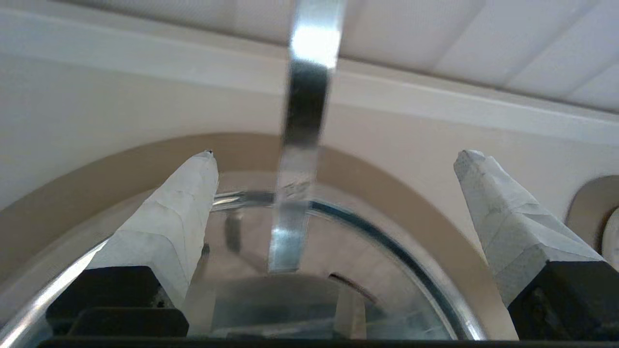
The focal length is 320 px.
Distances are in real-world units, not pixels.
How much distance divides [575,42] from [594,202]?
0.430ft

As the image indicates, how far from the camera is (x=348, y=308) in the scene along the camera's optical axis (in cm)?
16.6

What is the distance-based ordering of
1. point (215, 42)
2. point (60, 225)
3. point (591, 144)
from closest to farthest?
point (60, 225)
point (215, 42)
point (591, 144)

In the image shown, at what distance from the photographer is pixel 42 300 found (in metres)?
0.127

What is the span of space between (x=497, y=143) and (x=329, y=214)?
17.4 centimetres

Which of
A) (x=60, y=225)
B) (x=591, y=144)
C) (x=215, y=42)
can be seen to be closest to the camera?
(x=60, y=225)

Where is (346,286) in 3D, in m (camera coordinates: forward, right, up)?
(0.171, 0.020, -0.059)

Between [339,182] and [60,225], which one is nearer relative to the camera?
[60,225]

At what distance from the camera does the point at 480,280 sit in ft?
0.626

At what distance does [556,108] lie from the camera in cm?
26.6

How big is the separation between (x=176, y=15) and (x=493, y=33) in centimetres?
21.8

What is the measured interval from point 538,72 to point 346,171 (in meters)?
0.193

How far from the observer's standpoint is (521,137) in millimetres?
275

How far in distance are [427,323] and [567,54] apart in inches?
9.30

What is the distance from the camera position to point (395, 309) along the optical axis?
6.75 inches

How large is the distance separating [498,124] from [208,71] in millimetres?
238

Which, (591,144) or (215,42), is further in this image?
(591,144)

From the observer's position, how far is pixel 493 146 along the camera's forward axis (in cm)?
26.0

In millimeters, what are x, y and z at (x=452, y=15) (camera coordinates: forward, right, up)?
(212, 97, 111)

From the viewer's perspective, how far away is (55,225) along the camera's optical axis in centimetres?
14.1

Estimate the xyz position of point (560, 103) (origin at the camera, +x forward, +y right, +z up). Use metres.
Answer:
(0.270, 0.217, 0.065)

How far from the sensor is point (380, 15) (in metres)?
0.209
